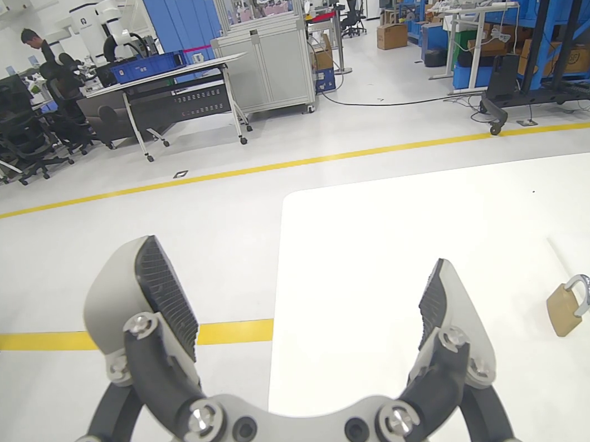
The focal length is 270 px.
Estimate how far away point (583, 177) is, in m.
0.412
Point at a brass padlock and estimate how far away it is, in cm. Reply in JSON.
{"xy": [566, 313], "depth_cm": 24.9}
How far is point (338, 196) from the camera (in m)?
0.477
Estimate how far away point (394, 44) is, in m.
4.925
